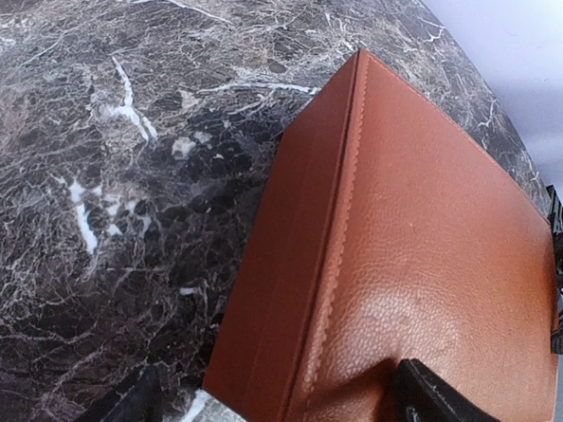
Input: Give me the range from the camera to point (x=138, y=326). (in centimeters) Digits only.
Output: 13.9
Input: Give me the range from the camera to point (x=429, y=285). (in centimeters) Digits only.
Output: 11.2
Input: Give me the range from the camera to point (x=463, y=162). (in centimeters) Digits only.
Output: 15.2
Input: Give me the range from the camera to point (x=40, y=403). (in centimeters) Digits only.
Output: 10.2
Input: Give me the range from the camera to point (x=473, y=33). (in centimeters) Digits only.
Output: 54.4
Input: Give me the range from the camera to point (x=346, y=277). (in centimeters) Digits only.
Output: 9.6
